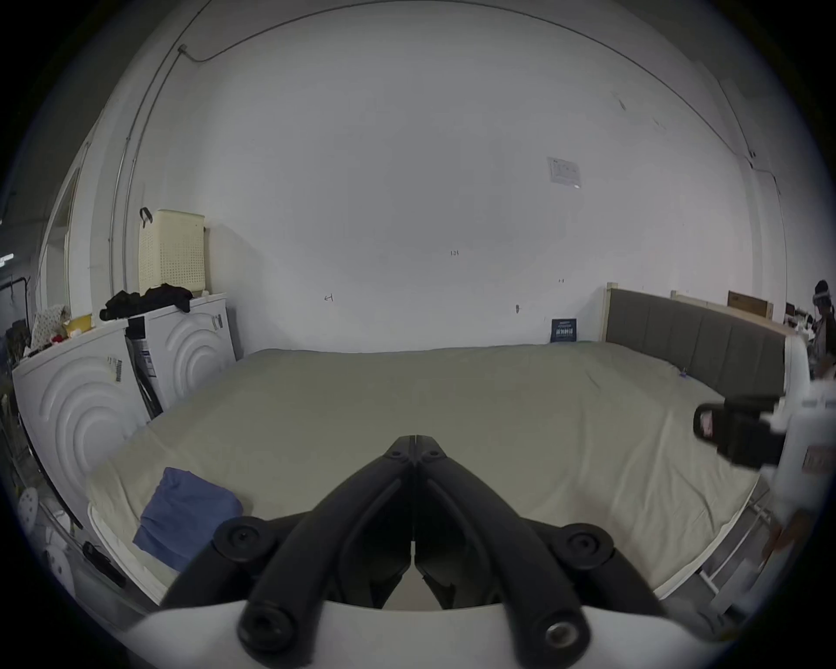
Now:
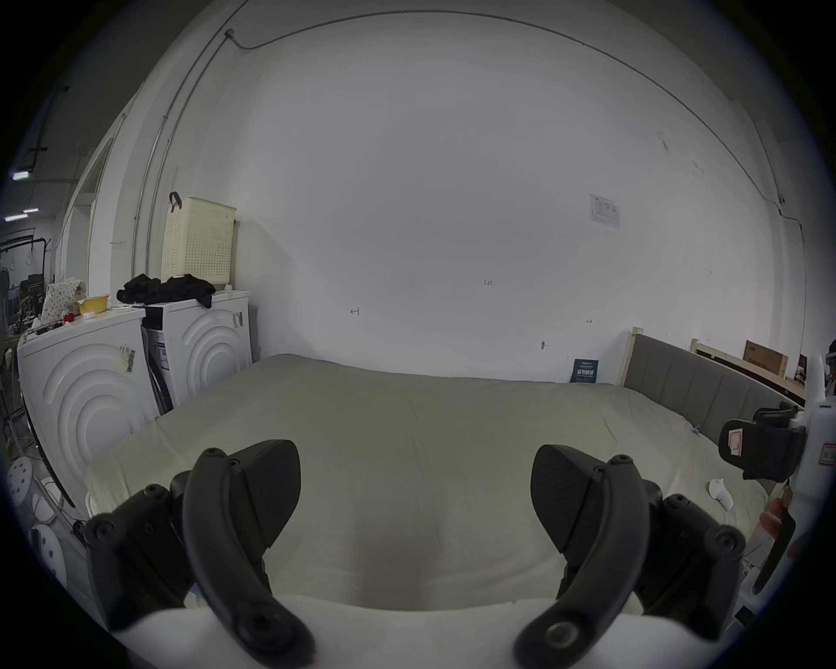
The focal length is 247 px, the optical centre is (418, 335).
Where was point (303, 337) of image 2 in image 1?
[282, 331]
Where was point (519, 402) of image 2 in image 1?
[498, 363]
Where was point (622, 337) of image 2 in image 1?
[598, 293]
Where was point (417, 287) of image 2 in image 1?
[385, 266]
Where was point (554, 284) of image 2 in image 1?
[521, 247]
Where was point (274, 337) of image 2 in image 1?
[254, 334]
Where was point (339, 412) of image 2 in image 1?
[320, 391]
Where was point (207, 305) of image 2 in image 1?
[185, 309]
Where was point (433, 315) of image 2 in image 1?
[404, 291]
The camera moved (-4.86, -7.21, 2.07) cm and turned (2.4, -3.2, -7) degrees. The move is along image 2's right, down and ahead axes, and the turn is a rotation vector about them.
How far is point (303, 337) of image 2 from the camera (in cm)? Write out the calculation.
Same point in image 1: (282, 331)
Lens distortion: too large to triangulate
Estimated depth ≈ 126.6 cm
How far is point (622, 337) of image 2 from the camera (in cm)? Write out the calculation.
Same point in image 1: (598, 293)
Lens distortion: too large to triangulate
Estimated depth ≈ 113.3 cm
